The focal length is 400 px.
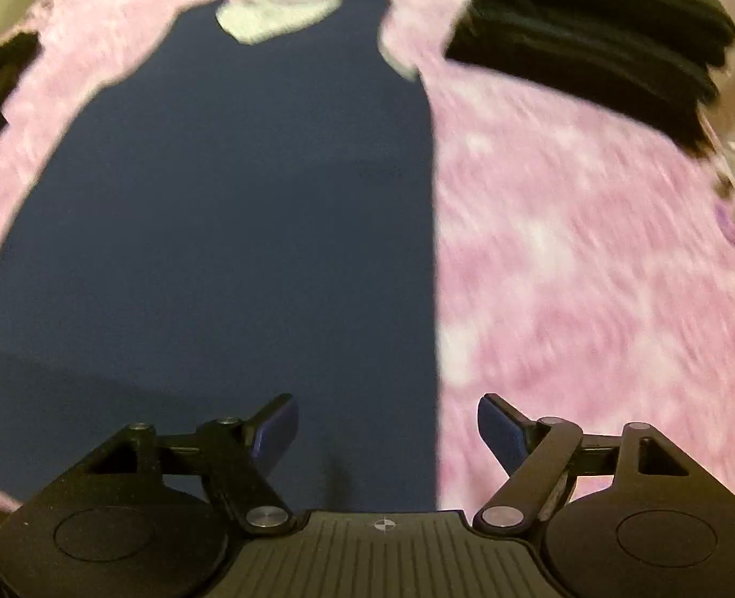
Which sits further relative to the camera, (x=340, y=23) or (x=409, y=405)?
(x=340, y=23)

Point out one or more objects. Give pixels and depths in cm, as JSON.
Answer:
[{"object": "navy blue sleeveless garment", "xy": [235, 222], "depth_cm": 32.4}, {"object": "pink rose-patterned blanket", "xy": [590, 276], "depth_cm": 31.5}]

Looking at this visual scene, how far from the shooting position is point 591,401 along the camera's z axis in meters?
0.272

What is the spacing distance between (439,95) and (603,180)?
0.654ft

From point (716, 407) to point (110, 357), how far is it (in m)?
0.546

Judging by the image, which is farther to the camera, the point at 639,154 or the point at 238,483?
the point at 639,154

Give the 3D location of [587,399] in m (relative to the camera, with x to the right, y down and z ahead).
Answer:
(0.172, 0.079, 0.273)

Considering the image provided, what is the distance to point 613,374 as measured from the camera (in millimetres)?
281

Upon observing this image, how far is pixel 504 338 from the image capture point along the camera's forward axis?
0.968 feet

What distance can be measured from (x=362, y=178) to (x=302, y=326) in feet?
0.468

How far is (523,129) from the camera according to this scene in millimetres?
379

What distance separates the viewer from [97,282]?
0.301 m

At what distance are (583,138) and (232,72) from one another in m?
0.413

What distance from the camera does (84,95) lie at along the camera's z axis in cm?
39.5

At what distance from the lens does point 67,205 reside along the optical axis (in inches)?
12.99

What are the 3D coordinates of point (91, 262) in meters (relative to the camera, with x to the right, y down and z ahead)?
(-0.258, -0.034, 0.308)

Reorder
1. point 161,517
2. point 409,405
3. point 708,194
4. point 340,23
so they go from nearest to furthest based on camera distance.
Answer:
point 161,517
point 409,405
point 708,194
point 340,23

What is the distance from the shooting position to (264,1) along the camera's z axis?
464mm
